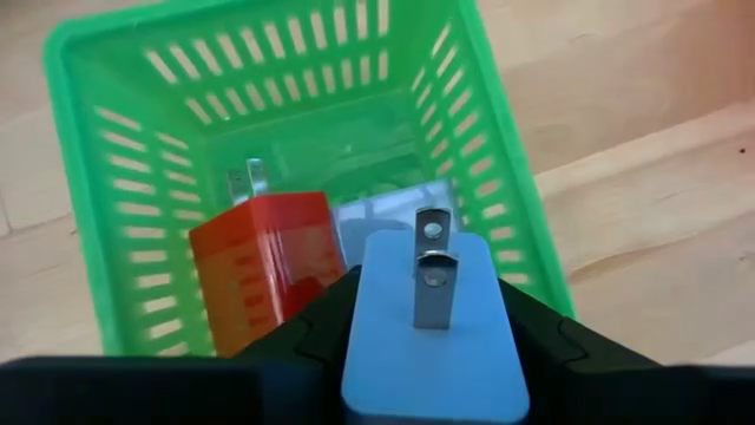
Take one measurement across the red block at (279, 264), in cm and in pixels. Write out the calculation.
True size ≈ 4.5 cm
Edges: (201, 286), (339, 249)
Size in pixels = √((339 − 201)² + (286 − 249)²) = 143 px
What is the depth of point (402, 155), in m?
0.16
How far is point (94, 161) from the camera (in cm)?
10.0
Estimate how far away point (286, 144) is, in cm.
15.3
